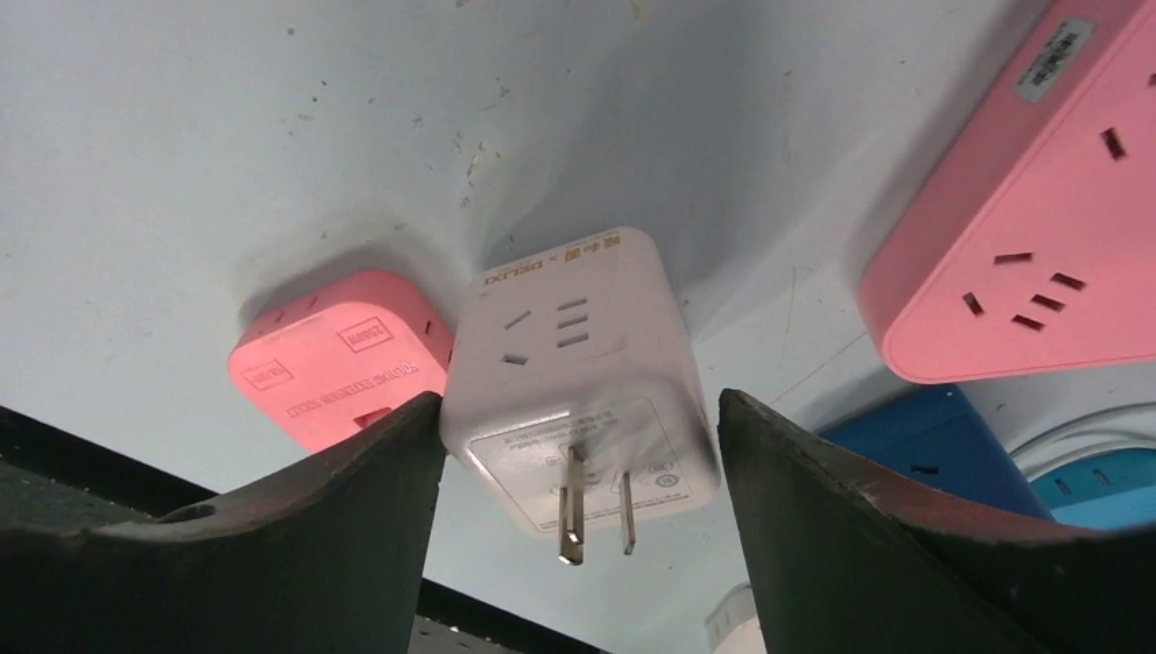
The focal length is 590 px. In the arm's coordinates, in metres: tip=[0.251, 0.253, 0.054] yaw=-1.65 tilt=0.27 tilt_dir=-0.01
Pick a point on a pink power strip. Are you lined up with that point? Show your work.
Pink power strip: pixel (1009, 285)
Going straight down, the gripper lands at: (580, 396)
Error right in the picture: about 0.102 m
Error up in the picture: about 0.028 m
Picture right, in the arm's axes = (cos(yaw), sin(yaw)) = (cos(-1.65), sin(-1.65)) = (-0.079, -0.997)
Picture up, in the arm's axes = (-sin(yaw), cos(yaw)) = (0.997, -0.079)
Move = error right * picture right + error up * picture up = 0.102 * (-0.079, -0.997) + 0.028 * (0.997, -0.079) = (0.020, -0.104) m
New position = tip + move = (0.251, 0.253) + (0.020, -0.104) = (0.271, 0.149) m
Distance to move = sqrt(0.020^2 + (-0.104)^2) = 0.106 m
Lined up (within 0.02 m)? 0.106 >= 0.02, so no
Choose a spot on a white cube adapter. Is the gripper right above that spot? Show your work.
White cube adapter: pixel (575, 428)
Going straight down, the gripper lands at: (580, 396)
Error right in the picture: about -0.001 m
Error up in the picture: about 0.009 m (measured parallel to the ground, though from here the point appears below the landing spot)
Picture right, in the arm's axes = (cos(yaw), sin(yaw)) = (cos(-1.65), sin(-1.65)) = (-0.079, -0.997)
Picture up, in the arm's axes = (-sin(yaw), cos(yaw)) = (0.997, -0.079)
Move = error right * picture right + error up * picture up = -0.001 * (-0.079, -0.997) + 0.009 * (0.997, -0.079) = (0.009, 0.000) m
New position = tip + move = (0.251, 0.253) + (0.009, 0.000) = (0.260, 0.253) m
Distance to move = sqrt(0.009^2 + 0.000^2) = 0.009 m
Lined up (within 0.02 m)? 0.009 < 0.02, so yes
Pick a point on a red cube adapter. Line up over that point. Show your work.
Red cube adapter: pixel (342, 353)
Going straight down, the gripper lands at: (580, 396)
Error right in the picture: about -0.071 m
Error up in the picture: about -0.006 m (measured parallel to the ground, though from here the point appears above the landing spot)
Picture right, in the arm's axes = (cos(yaw), sin(yaw)) = (cos(-1.65), sin(-1.65)) = (-0.079, -0.997)
Picture up, in the arm's axes = (-sin(yaw), cos(yaw)) = (0.997, -0.079)
Move = error right * picture right + error up * picture up = -0.071 * (-0.079, -0.997) + (-0.006) * (0.997, -0.079) = (0.000, 0.071) m
New position = tip + move = (0.251, 0.253) + (0.000, 0.071) = (0.251, 0.324) m
Distance to move = sqrt(0.000^2 + 0.071^2) = 0.071 m
Lined up to begin with (within 0.02 m)? 0.071 >= 0.02, so no
